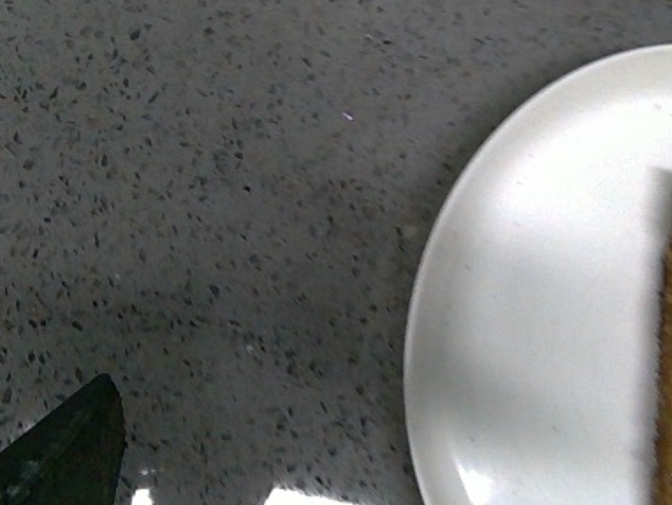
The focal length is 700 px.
- pixel x=375, y=182 z distance from camera: 0.194m
- camera depth of pixel x=511, y=292: 0.196m
- pixel x=116, y=71 depth estimate: 0.183m
